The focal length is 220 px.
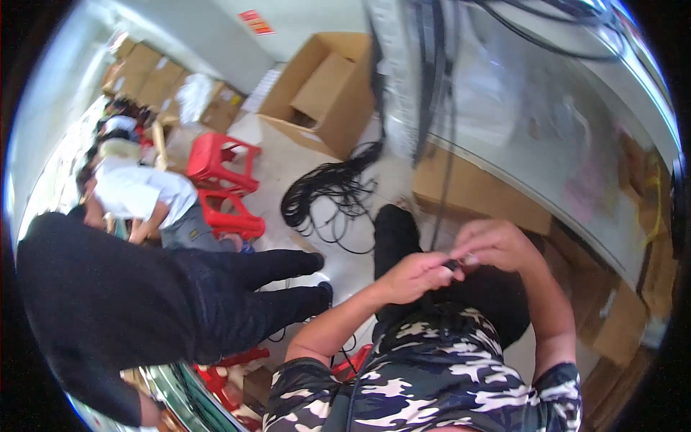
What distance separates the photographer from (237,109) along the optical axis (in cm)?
154.4

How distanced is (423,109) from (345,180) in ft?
2.584

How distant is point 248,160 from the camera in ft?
4.340

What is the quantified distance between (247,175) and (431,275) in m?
1.302

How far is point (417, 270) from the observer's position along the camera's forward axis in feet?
0.884

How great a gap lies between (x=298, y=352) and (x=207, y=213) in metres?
1.025

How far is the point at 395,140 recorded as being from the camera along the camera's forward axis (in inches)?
35.70

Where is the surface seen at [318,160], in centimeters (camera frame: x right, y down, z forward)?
(-18.0, -27.6, 125.2)

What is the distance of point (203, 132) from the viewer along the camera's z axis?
4.740 ft

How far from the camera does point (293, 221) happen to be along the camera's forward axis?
1253 mm

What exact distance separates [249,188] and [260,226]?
0.306 meters

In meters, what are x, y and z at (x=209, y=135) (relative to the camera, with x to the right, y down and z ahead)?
(-0.791, -0.414, 1.024)

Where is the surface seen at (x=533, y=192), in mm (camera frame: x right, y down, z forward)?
(509, -45, 455)

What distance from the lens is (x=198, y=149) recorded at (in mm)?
1047

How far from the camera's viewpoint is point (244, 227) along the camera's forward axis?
45.69 inches

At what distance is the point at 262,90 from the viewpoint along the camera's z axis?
153.6 cm

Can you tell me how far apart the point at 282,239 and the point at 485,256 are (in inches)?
45.88
